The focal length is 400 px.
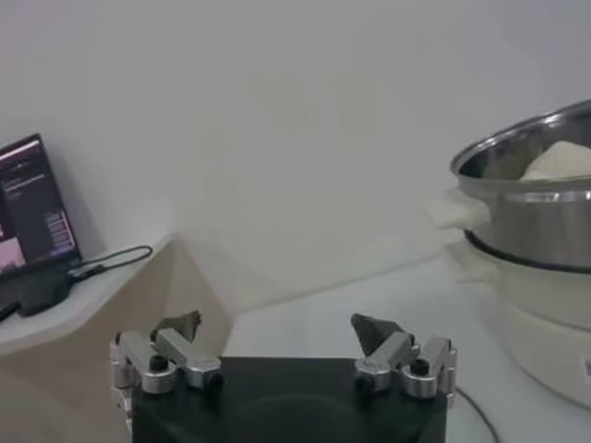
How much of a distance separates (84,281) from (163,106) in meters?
0.32

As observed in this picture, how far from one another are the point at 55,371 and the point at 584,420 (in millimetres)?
925

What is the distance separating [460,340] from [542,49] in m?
0.46

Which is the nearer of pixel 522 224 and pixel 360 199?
pixel 522 224

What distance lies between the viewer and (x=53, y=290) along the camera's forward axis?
1.683 ft

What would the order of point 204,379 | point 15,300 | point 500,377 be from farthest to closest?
point 15,300 > point 500,377 > point 204,379

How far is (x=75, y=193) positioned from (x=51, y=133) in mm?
119

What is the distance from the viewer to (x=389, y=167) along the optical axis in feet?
2.26

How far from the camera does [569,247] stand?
1.010ft

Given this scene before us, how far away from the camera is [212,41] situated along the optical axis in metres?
0.65

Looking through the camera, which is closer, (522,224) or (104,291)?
(522,224)

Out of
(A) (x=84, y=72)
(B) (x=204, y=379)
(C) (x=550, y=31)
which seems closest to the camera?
(B) (x=204, y=379)

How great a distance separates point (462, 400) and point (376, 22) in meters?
0.54

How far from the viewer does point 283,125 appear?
2.228ft

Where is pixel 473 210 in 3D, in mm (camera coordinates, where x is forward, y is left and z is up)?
(368, -159, 10)

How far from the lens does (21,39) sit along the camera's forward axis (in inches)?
26.13

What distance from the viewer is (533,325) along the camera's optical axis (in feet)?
1.23

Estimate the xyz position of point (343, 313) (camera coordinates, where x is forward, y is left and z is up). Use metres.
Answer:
(0.648, -0.076, -0.149)

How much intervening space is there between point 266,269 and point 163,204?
0.23 metres

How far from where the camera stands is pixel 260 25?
64.1cm

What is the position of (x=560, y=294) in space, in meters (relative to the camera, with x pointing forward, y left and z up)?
(0.333, -0.211, -0.058)

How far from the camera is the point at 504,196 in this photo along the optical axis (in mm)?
337
